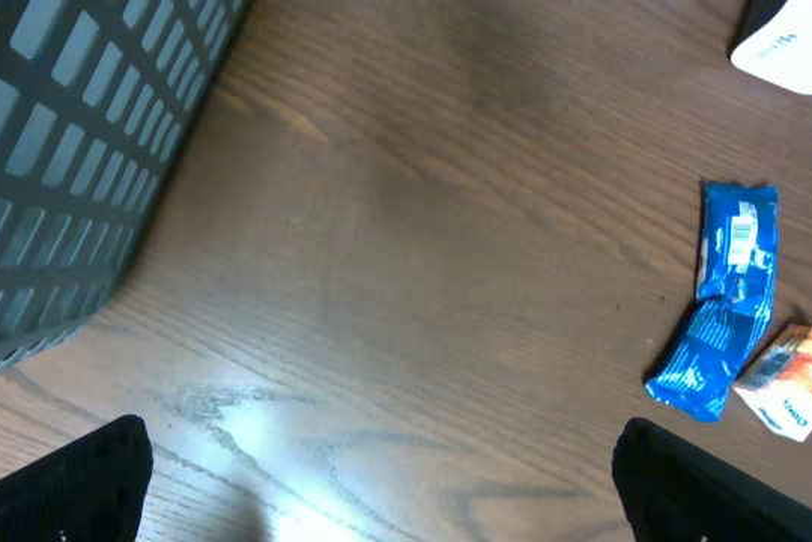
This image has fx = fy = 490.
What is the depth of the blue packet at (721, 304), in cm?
39.0
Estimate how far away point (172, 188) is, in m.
0.355
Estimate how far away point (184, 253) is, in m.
0.355
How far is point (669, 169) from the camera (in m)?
0.392
